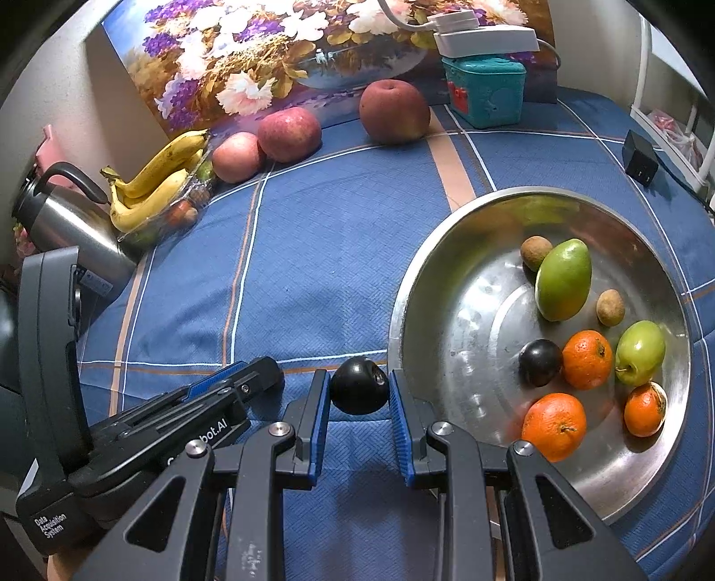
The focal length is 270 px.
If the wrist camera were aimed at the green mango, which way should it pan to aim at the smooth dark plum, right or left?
left
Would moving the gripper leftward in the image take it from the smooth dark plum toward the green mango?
no
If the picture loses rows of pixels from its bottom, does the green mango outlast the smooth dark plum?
yes
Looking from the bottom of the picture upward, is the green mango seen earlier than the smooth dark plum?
no
